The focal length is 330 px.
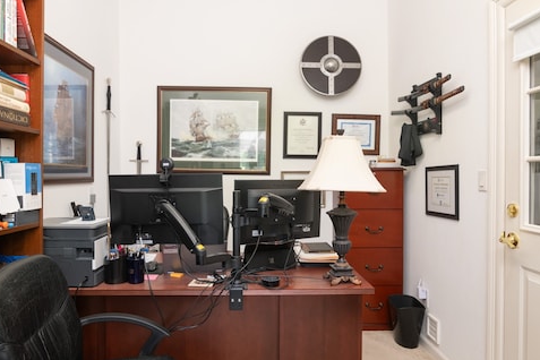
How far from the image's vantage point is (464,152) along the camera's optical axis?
7.08ft

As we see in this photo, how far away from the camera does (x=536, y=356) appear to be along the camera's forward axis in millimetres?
1666

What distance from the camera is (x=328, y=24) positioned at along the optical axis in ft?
10.5

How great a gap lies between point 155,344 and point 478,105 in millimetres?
2198

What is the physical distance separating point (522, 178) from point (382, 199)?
1.18 meters

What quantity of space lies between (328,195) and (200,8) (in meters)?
2.22

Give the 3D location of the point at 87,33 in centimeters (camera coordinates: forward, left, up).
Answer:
(249, 145, 116)

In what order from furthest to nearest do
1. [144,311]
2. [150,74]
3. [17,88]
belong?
[150,74]
[144,311]
[17,88]

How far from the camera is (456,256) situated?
7.39ft

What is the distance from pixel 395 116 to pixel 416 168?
0.60 m

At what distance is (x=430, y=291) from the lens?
255cm

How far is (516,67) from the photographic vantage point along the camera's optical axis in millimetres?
1742

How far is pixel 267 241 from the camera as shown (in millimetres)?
1814

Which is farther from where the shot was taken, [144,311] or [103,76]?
[103,76]

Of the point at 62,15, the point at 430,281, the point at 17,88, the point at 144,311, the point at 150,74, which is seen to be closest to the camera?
the point at 17,88

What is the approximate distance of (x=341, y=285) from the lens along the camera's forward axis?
164 centimetres

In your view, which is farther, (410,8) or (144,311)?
(410,8)

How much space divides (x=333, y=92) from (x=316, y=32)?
631mm

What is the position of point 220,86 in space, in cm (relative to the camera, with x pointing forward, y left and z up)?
(315, 49, 92)

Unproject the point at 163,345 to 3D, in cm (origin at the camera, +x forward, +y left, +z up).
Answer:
(172, 56, -87)

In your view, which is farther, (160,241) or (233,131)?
(233,131)

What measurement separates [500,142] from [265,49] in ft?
7.11

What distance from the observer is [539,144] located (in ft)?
5.45
